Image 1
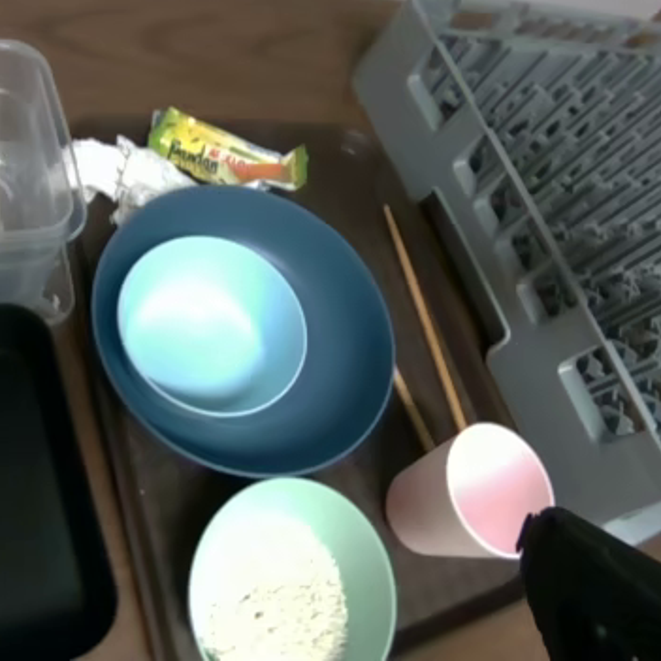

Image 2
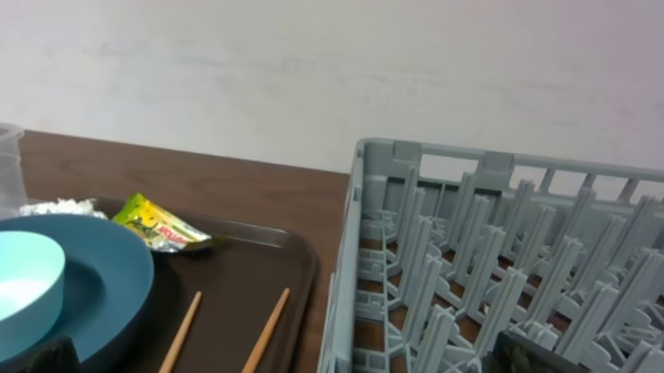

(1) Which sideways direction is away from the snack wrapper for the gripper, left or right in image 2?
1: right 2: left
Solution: 1
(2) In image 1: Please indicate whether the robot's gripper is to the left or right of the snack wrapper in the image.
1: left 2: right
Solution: 2
